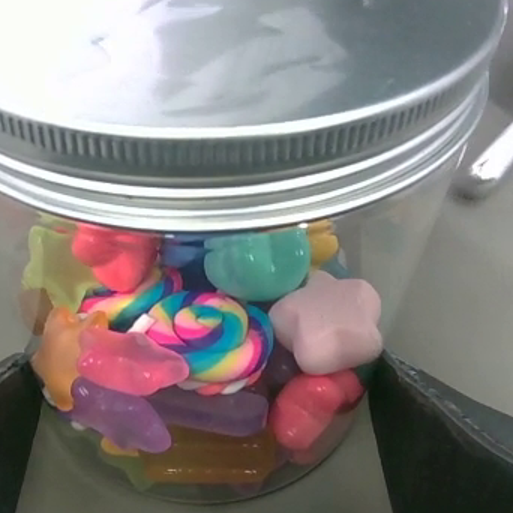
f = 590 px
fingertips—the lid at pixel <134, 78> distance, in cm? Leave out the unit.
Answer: 8.7
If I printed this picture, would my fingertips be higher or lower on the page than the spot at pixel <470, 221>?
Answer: lower
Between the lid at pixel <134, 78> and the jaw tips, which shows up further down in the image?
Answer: the jaw tips
